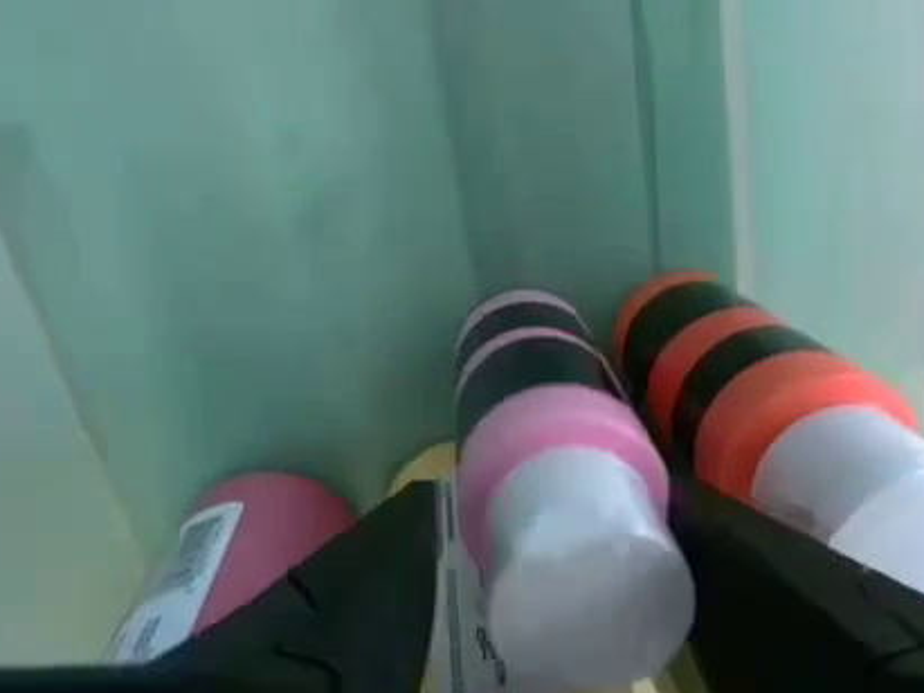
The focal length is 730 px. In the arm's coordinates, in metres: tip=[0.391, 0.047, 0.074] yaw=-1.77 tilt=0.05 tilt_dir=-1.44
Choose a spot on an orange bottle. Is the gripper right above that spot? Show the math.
Orange bottle: pixel (796, 433)
Where the gripper would land: (570, 516)
Gap right in the picture ≈ 0.033 m
Gap up in the picture ≈ 0.013 m
Picture right, in the arm's axes = (cos(yaw), sin(yaw)) = (cos(-1.77), sin(-1.77)) = (-0.198, -0.980)
Picture up, in the arm's axes = (-sin(yaw), cos(yaw)) = (0.980, -0.198)
Move = gap right * picture right + gap up * picture up = 0.033 * (-0.198, -0.980) + 0.013 * (0.980, -0.198) = (0.006, -0.035) m
New position = tip + move = (0.391, 0.047) + (0.006, -0.035) = (0.397, 0.012) m
Distance to move = sqrt(0.006^2 + (-0.035)^2) = 0.036 m
Lined up (within 0.02 m)? 0.036 >= 0.02, so no
